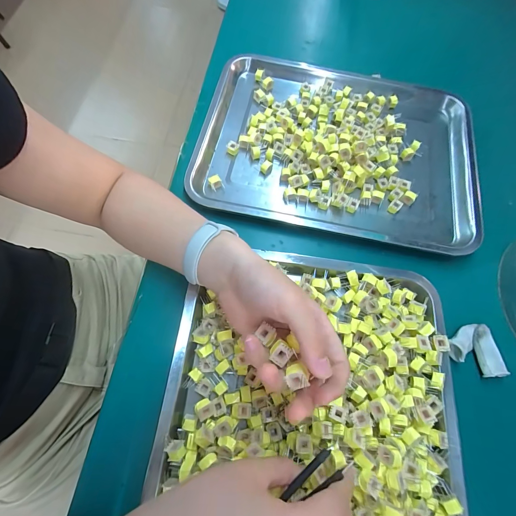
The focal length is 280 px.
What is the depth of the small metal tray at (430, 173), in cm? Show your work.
Endpoints: (199, 133), (480, 190)
Physical size ≈ 42.6 cm
Apparent size = sqrt((480 - 199)^2 + (190 - 133)^2) = 287 px
Depth = focal length * physical size / apparent size = 280 * 42.6 / 287 = 41.6 cm
